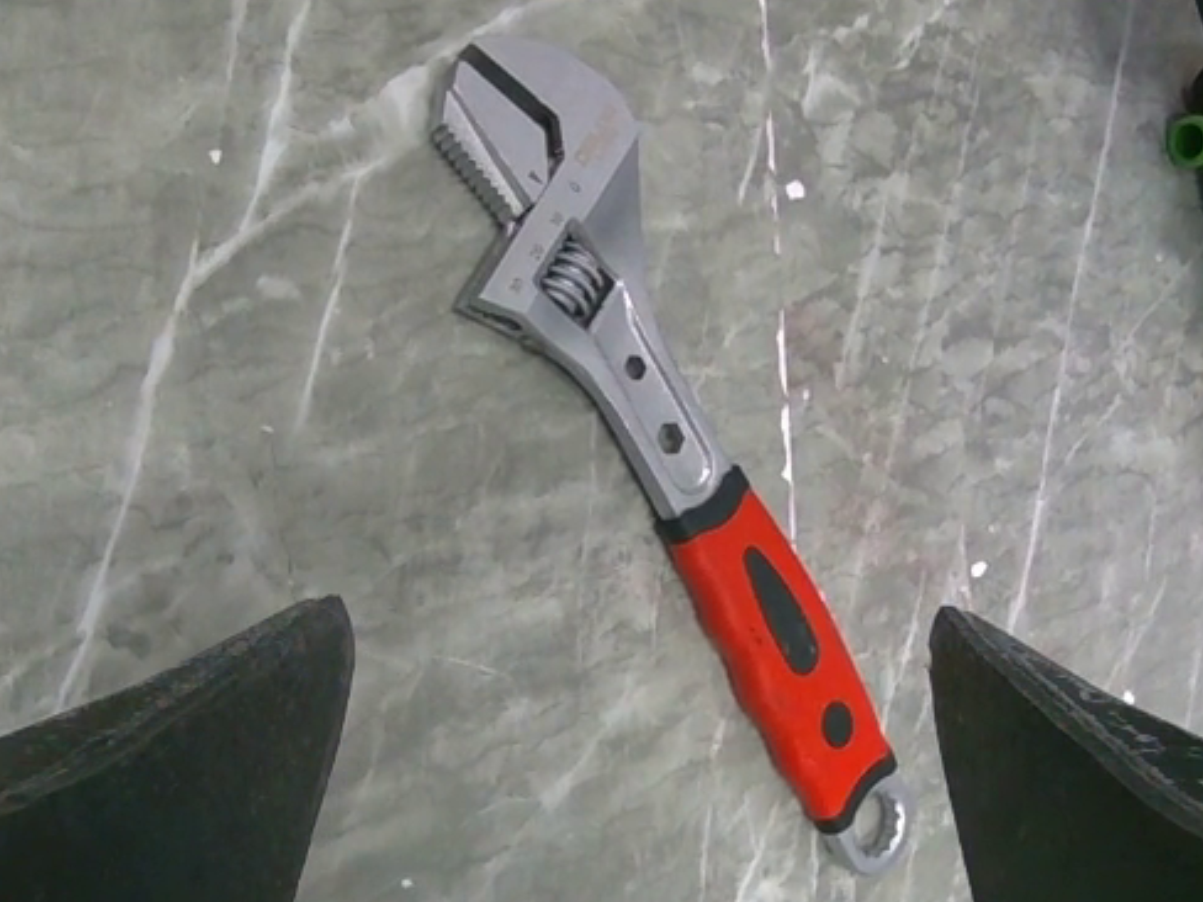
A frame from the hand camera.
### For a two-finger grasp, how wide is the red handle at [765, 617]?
3.4 cm

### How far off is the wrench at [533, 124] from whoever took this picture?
25.0 cm

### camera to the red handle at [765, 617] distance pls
28.9 cm

